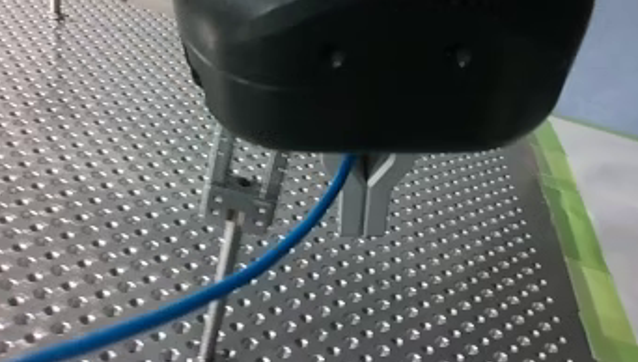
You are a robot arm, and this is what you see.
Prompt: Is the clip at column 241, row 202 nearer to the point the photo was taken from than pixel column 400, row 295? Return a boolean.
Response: True

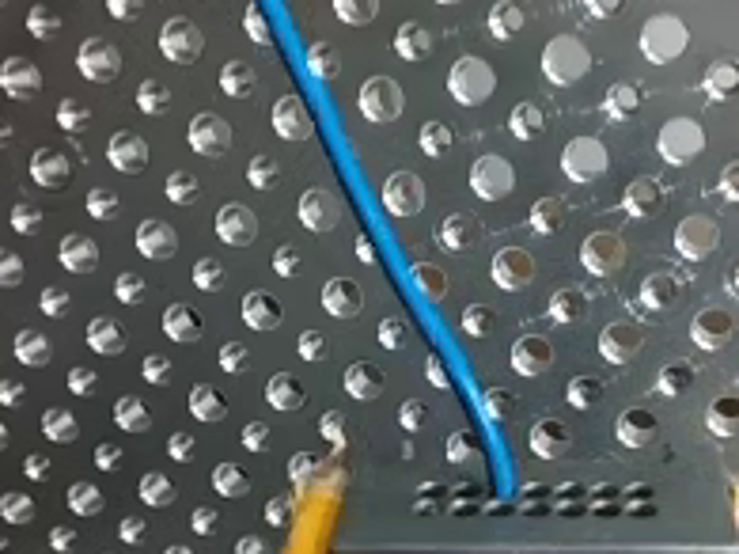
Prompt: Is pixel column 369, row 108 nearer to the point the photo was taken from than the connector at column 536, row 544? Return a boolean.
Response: False

